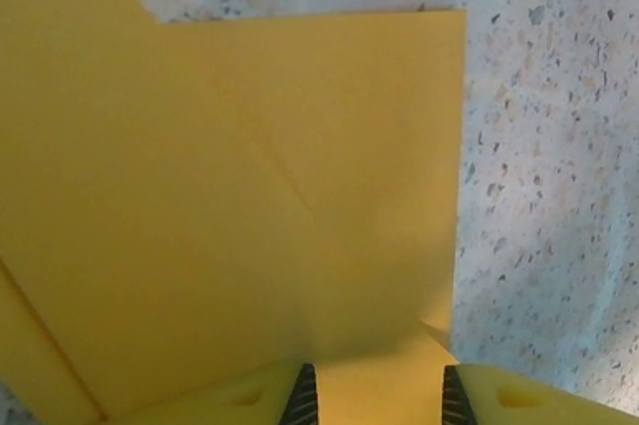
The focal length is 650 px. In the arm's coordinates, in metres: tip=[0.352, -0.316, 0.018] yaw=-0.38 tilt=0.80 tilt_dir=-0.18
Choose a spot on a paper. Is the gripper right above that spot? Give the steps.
Paper: pixel (171, 209)
Spot straight below the gripper: (340, 367)
Gap right in the image ≈ -0.024 m
Gap up in the image ≈ 0.033 m
Image right, in the arm's axes = (cos(yaw), sin(yaw)) = (cos(-0.38), sin(-0.38)) = (0.929, -0.371)
Image up, in the arm's axes = (-sin(yaw), cos(yaw)) = (0.371, 0.929)
Move = gap right × image right + gap up × image up = -0.024 × (0.929, -0.371) + 0.033 × (0.371, 0.929) = (-0.010, 0.040) m
Goal = tip + move = (0.352, -0.316) + (-0.010, 0.040) = (0.342, -0.276) m
Distance to move = √((-0.010)² + 0.040²) = 0.041 m
Lined up (within 0.02 m)? 0.041 ≥ 0.02, so no
